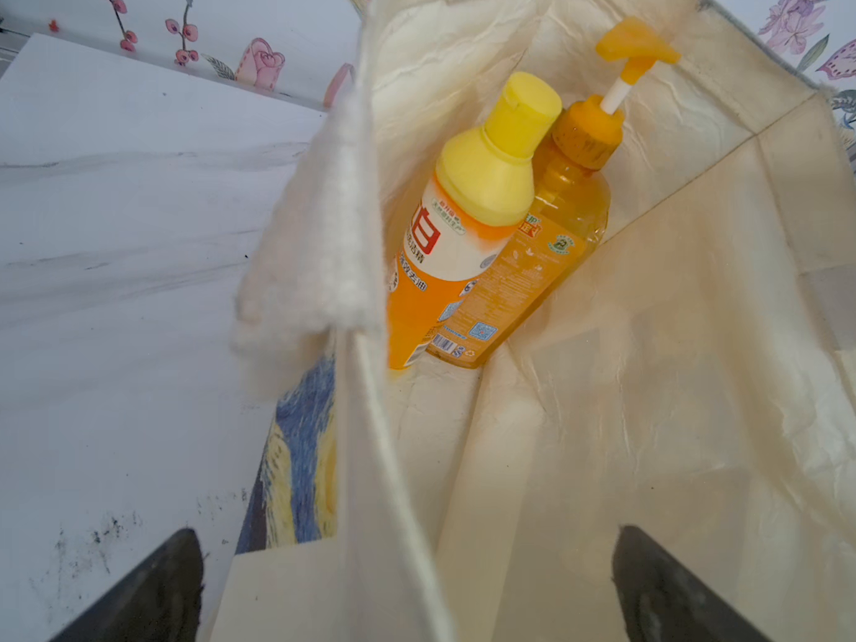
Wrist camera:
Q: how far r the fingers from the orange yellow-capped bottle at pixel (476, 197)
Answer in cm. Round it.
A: ~15 centimeters.
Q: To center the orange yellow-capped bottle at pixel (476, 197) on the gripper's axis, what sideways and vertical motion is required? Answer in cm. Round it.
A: Right 3 centimeters, up 5 centimeters.
